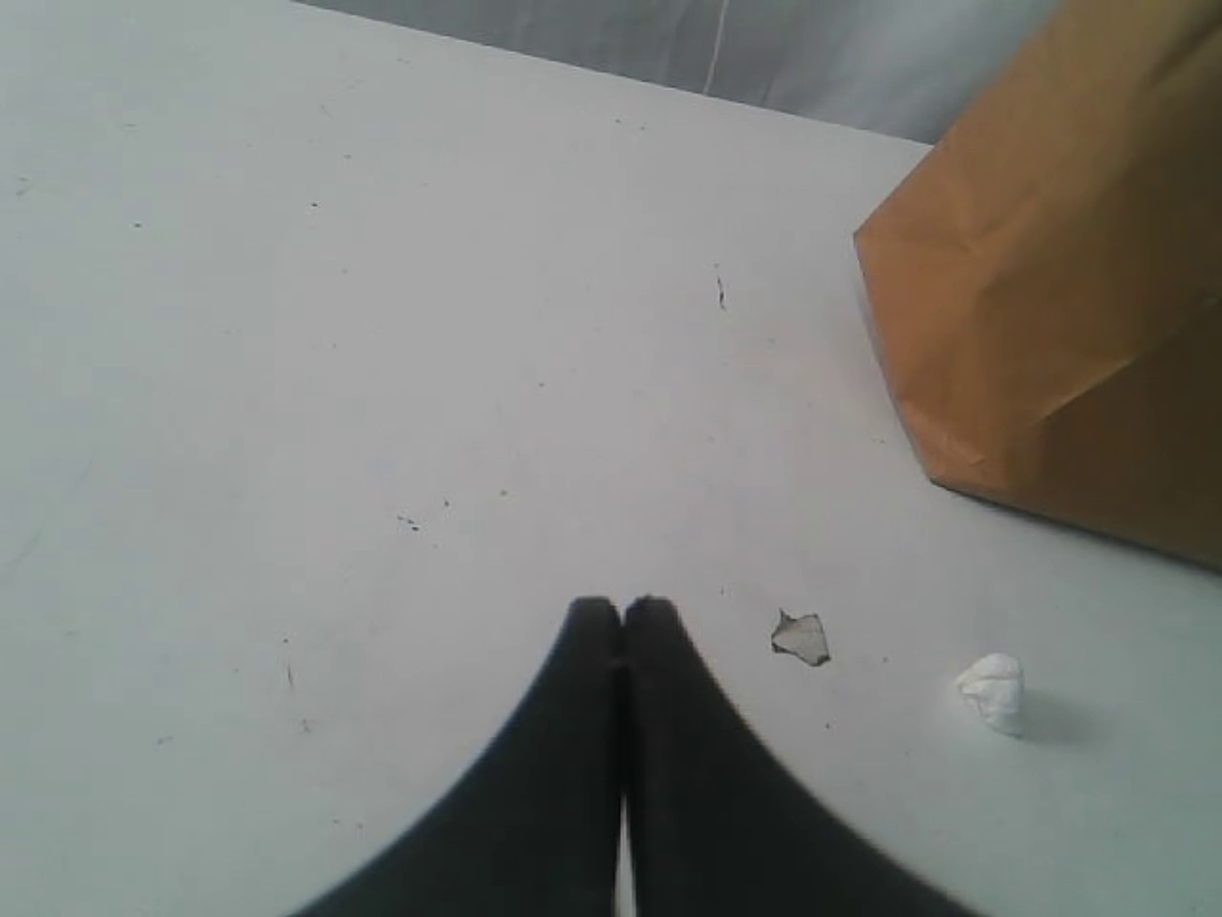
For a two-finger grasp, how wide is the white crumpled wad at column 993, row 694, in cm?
1.9 cm
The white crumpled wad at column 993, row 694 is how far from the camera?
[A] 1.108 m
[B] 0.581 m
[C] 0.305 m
C
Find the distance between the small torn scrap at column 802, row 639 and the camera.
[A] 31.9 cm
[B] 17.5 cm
A
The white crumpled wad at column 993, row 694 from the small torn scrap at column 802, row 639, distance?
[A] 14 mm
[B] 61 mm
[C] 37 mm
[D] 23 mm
B
